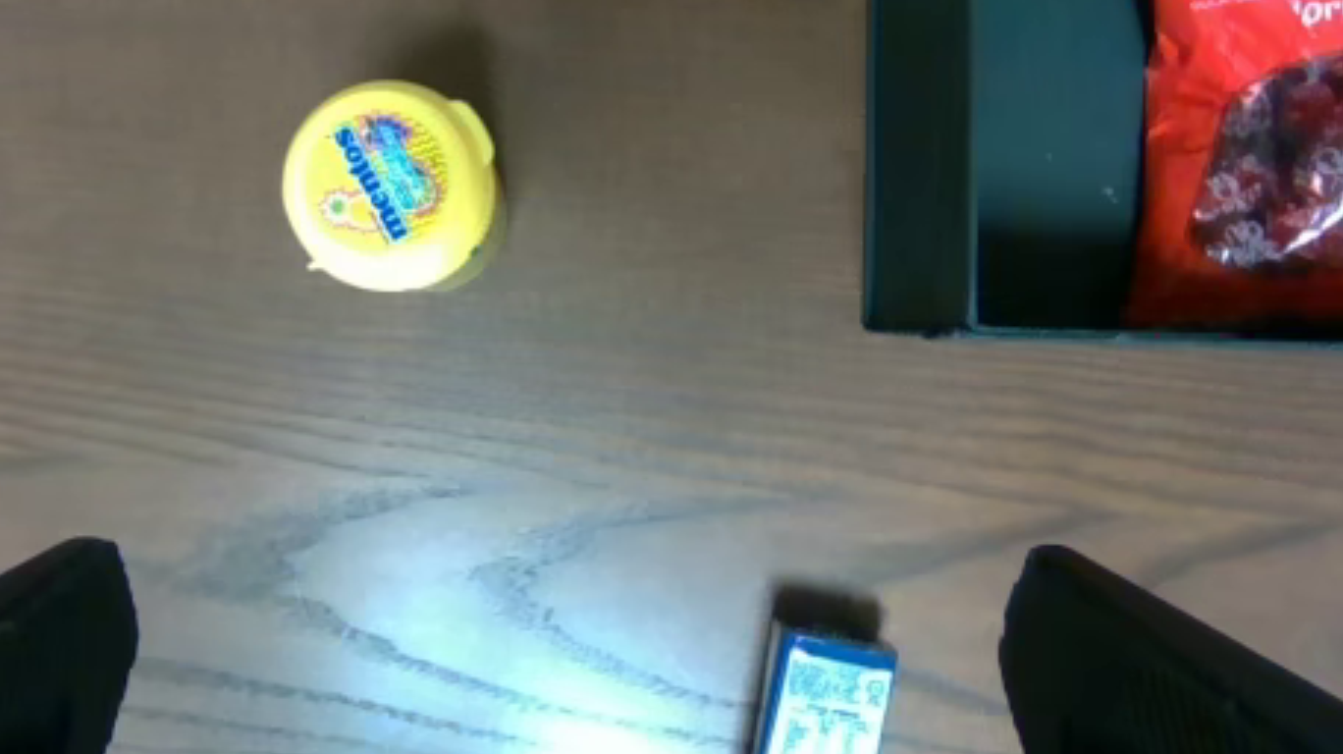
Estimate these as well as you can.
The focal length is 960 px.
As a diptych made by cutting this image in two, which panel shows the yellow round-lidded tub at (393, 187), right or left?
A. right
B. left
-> B.
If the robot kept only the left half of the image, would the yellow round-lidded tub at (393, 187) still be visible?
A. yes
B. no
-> A.
